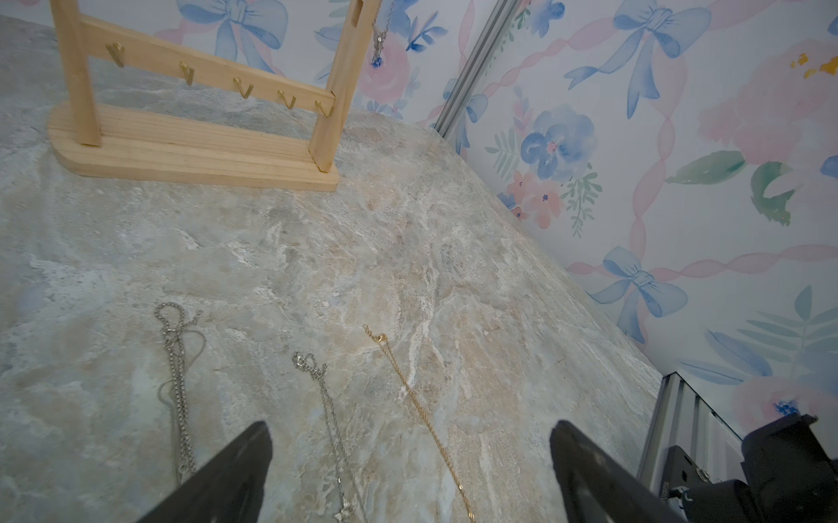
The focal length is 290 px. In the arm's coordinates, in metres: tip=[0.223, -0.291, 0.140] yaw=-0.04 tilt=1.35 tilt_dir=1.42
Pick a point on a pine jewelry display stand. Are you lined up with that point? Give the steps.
Pine jewelry display stand: pixel (109, 142)
Going straight down, the gripper lands at: (313, 517)
Error right in the picture ≈ -0.239 m
Error up in the picture ≈ 0.218 m
Picture right, in the arm's axes = (cos(yaw), sin(yaw)) = (cos(-0.04), sin(-0.04)) = (0.999, -0.040)
Picture up, in the arm's axes = (-sin(yaw), cos(yaw)) = (0.040, 0.999)
Move = error right · picture right + error up · picture up = -0.239 · (0.999, -0.040) + 0.218 · (0.040, 0.999) = (-0.230, 0.227) m
Goal = tip + move = (0.223, -0.291) + (-0.230, 0.227) = (-0.007, -0.064) m
Distance to move = √((-0.230)² + 0.227²) = 0.323 m
Lined up (within 0.02 m)? 0.323 ≥ 0.02, so no
